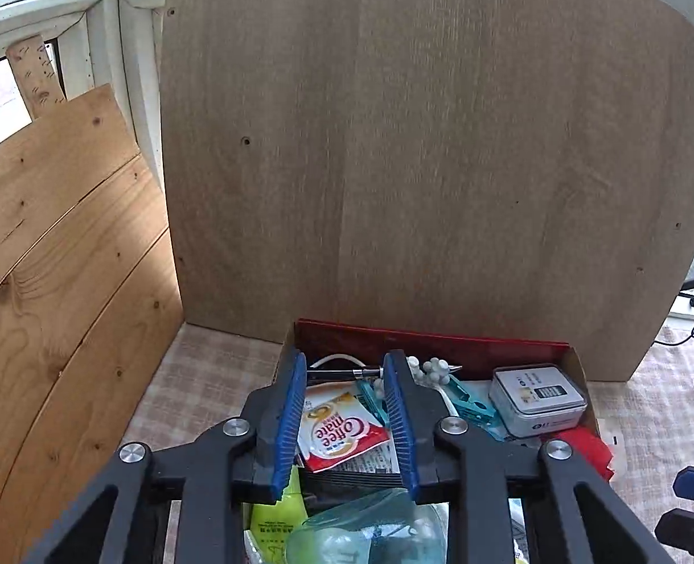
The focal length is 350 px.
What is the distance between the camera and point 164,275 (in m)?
0.35

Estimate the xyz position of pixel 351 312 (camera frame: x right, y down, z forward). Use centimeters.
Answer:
(0.4, 2.8, 32.6)

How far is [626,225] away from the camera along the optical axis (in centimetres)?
23.7

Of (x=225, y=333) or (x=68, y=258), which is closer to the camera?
(x=68, y=258)

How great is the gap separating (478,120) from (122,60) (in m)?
0.36

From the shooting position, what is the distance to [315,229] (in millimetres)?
289

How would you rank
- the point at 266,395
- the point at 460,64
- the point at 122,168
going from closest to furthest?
the point at 266,395
the point at 460,64
the point at 122,168

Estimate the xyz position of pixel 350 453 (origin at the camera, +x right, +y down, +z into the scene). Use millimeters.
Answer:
(3, 119, 222)

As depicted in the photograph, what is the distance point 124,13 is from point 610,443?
0.70 meters

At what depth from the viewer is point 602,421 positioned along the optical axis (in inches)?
11.52

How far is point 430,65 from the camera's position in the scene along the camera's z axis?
8.23 inches

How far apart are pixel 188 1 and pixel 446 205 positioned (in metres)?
0.28

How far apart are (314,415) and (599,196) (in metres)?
0.29

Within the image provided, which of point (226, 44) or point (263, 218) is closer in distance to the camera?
point (226, 44)

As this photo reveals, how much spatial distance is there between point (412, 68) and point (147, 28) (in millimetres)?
288

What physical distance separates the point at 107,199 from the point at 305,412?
0.27 m

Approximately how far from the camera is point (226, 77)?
0.760 ft

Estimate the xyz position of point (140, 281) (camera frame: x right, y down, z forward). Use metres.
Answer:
(-0.211, 0.001, 0.314)

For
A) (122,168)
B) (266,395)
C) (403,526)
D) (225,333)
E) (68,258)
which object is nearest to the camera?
(266,395)

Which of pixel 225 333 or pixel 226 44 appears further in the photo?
pixel 225 333

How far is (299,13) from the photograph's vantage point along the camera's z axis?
0.656ft

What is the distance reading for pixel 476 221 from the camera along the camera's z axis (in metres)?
0.26

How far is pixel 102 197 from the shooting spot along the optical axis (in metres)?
0.27
